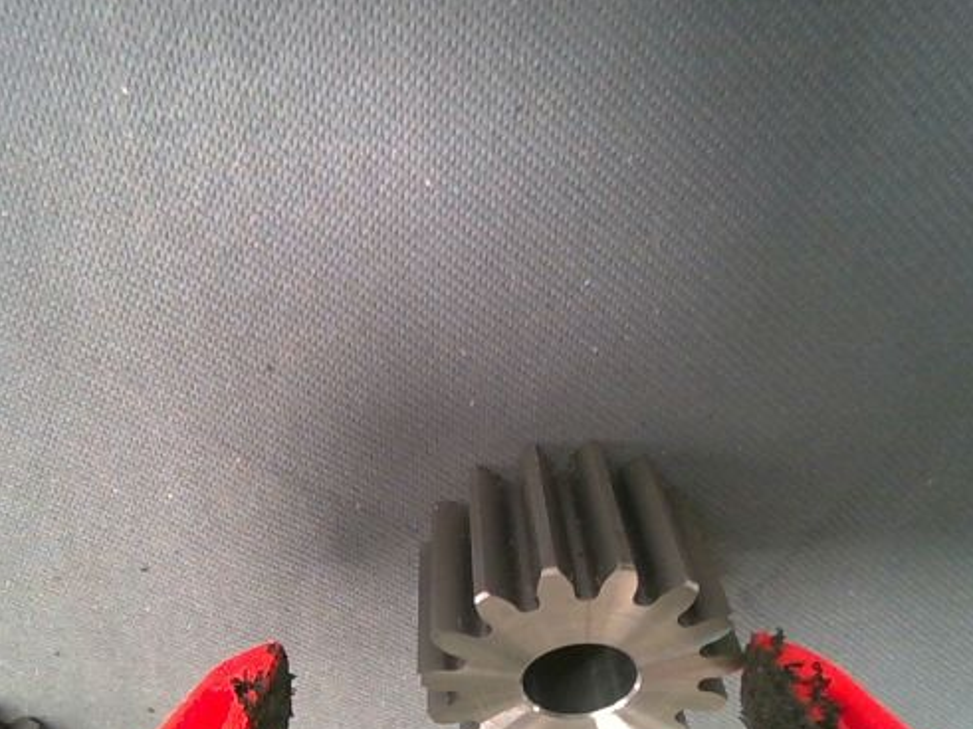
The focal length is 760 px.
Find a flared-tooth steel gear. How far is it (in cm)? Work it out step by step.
Location: (573, 619)
Endpoints: (421, 616), (721, 595)
Size in the image = sqrt((721 - 421)^2 + (616 - 595)^2) = 301 px
Real size ≈ 3.8 cm
Distance = focal length * real size / size in the image = 760 * 3.8 / 301 = 9.6 cm
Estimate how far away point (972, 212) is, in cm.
8.7
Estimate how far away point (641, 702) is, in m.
0.101
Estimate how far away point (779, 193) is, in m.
0.085
